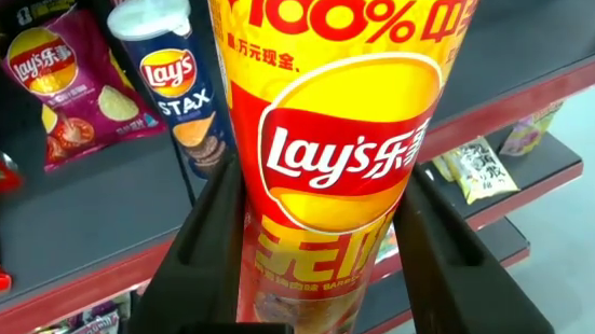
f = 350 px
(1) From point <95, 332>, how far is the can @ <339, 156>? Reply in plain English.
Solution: The Euclidean distance from point <95, 332> to the can @ <339, 156> measures 0.804 m.
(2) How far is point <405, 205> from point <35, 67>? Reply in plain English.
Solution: In the real scene, point <405, 205> and point <35, 67> are separated by 0.469 m, point to point.
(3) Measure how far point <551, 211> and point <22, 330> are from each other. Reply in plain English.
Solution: Measured in 3D, the distance from point <551, 211> to point <22, 330> is 1.427 m.
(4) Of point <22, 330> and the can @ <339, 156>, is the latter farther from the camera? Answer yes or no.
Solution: no
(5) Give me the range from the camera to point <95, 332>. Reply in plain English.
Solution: The distance from the camera to point <95, 332> is 0.680 m.
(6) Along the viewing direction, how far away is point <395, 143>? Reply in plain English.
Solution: Seen from the camera, point <395, 143> lies at a depth of 0.074 m.
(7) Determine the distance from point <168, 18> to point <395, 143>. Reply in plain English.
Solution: The straight-line distance between point <168, 18> and point <395, 143> is 0.270 m.
